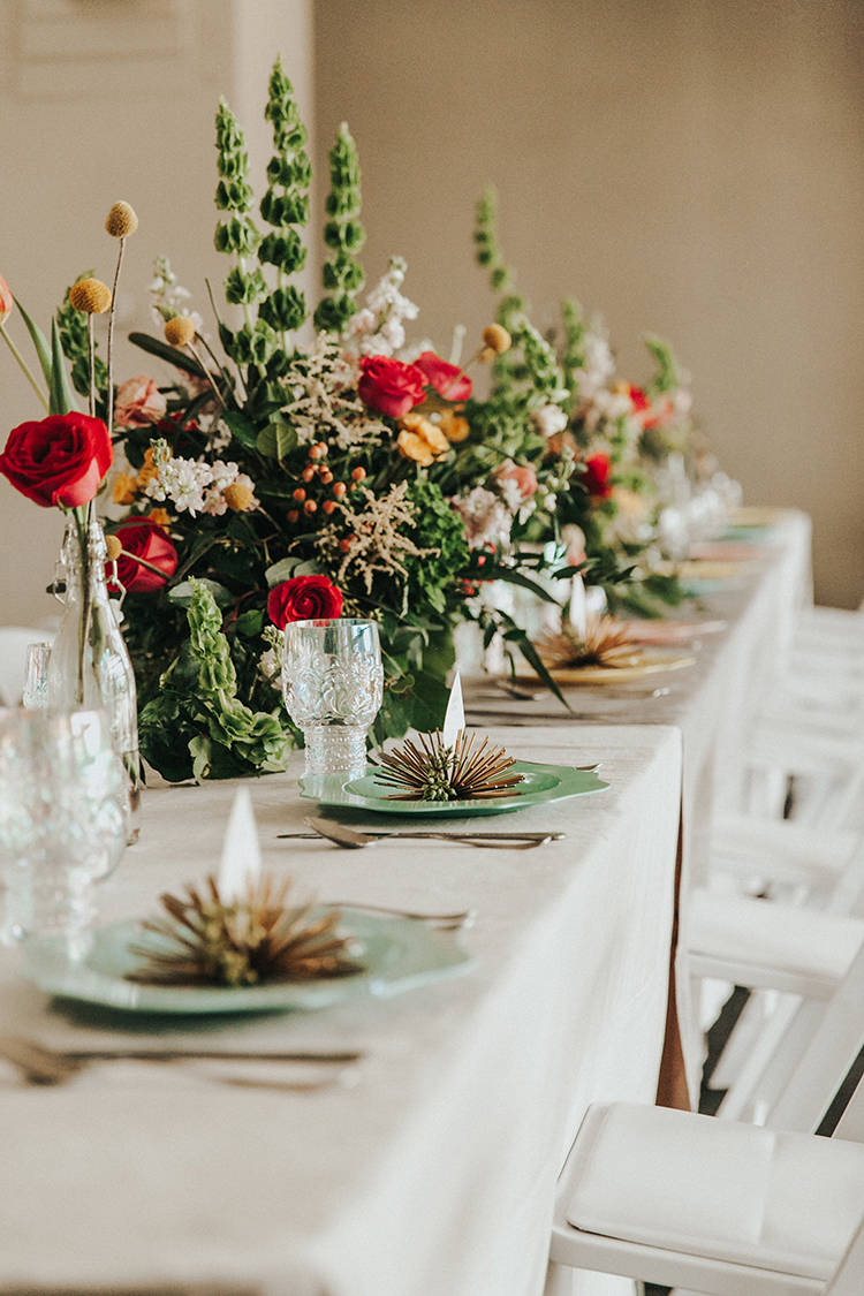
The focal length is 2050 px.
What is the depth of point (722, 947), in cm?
216.3
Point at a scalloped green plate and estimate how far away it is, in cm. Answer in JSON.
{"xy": [373, 940], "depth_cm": 129.4}
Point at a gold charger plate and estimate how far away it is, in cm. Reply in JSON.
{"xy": [615, 672], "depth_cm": 238.3}
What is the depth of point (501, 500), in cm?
205.9
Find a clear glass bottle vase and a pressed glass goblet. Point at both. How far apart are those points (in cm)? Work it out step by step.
Clear glass bottle vase: at (95, 651), depth ≈ 159.5 cm
Pressed glass goblet: at (333, 690), depth ≈ 171.5 cm
Difference in the image plane ≈ 18.2 cm
Depth difference = 171.5 − 159.5 = 12.0 cm
Straight-line distance = √(difference in the image plane² + depth difference²) = √(18.2² + 12.0²) = 21.8 cm
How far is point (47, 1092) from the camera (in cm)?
116.2
